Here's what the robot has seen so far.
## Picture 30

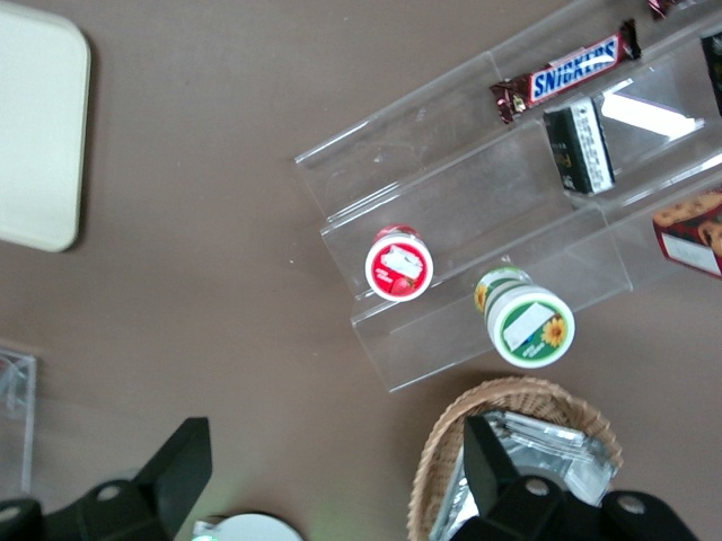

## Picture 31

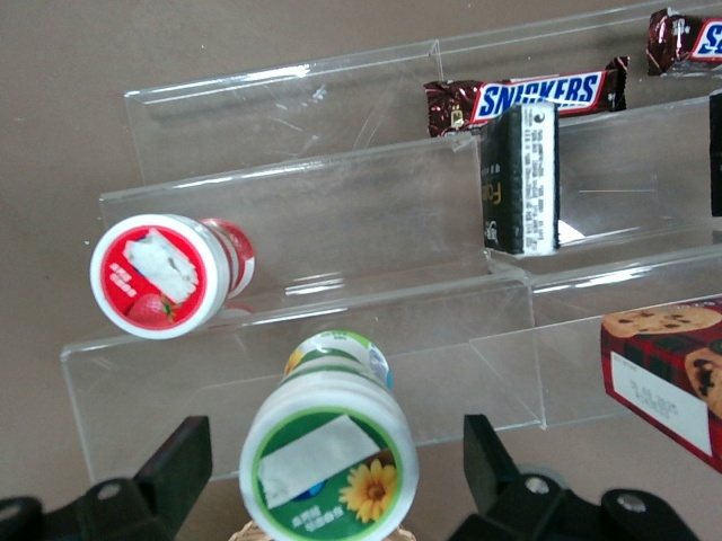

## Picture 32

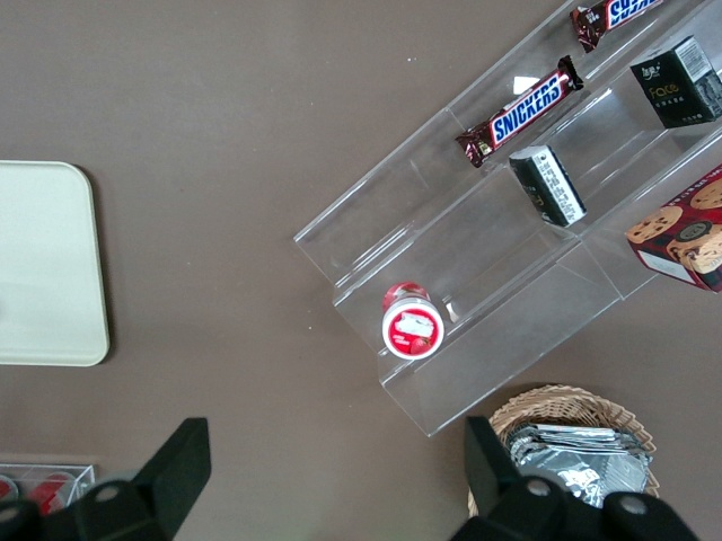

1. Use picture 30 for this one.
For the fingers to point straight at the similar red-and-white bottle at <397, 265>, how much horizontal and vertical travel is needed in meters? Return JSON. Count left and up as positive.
{"left_m": -0.034, "up_m": 0.033}
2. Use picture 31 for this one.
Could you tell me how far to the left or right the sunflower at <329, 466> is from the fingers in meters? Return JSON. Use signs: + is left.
{"left_m": 0.001}
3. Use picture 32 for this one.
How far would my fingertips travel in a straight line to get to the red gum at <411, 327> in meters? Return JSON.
{"answer_m": 0.235}
